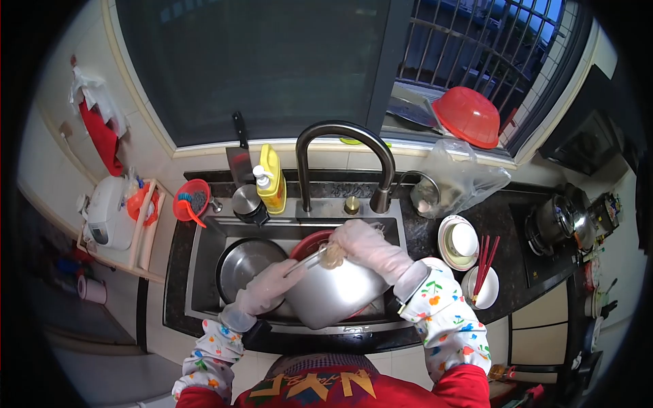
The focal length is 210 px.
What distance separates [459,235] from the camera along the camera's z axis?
1.837ft

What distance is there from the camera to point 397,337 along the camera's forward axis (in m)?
0.513

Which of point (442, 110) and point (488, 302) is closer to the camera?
point (488, 302)

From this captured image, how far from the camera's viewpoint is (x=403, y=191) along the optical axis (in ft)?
2.454

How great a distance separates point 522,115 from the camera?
58.2 cm

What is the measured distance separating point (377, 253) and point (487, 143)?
0.734m

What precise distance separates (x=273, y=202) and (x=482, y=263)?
685 mm

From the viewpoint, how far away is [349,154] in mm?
663

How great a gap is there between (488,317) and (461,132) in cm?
72.4

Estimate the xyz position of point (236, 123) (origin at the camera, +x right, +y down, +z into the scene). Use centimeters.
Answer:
(-28.9, -23.2, 53.1)

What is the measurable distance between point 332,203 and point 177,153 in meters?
0.624

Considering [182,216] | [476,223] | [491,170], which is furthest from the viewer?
[476,223]

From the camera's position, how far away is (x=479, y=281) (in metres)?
0.526

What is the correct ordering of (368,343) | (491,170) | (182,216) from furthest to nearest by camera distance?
(182,216) > (368,343) > (491,170)

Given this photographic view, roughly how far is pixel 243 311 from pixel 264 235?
0.523 metres

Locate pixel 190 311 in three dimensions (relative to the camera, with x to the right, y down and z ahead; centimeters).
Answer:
(-48.8, 36.5, 50.3)

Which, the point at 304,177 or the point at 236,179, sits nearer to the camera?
the point at 304,177

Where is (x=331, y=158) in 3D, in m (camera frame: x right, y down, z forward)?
(-0.012, -0.143, 0.666)

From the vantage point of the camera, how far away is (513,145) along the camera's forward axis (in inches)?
26.46

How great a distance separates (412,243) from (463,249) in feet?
0.585

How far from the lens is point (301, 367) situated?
333 millimetres

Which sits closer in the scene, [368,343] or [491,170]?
[491,170]

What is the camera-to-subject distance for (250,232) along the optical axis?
2.754ft
